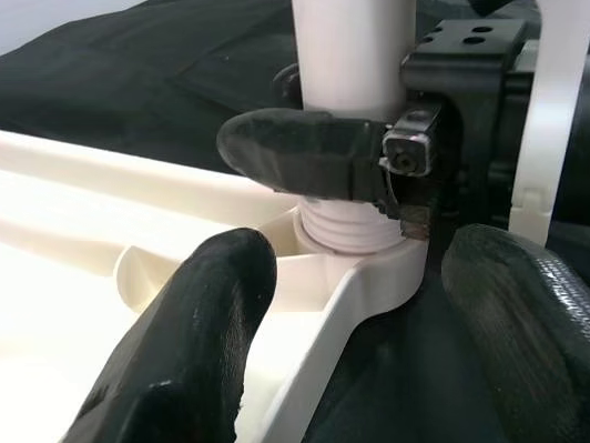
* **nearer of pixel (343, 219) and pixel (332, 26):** Pixel (332, 26)
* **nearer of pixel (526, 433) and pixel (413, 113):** Pixel (526, 433)
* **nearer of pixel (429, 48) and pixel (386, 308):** Pixel (429, 48)
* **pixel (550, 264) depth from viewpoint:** 6.9 cm
